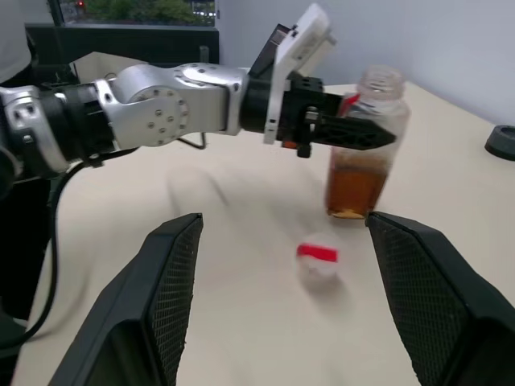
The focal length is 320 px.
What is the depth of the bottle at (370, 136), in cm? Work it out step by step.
Real size: about 16.6 cm
Opposite edges: (337, 217), (397, 71)
Apparent size = sqrt((397 - 337)^2 + (217 - 71)^2) = 158 px
Depth = focal length * real size / apparent size = 320 * 16.6 / 158 = 33.6 cm
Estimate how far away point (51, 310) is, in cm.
26.5
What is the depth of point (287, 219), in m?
0.37
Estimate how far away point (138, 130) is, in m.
0.27
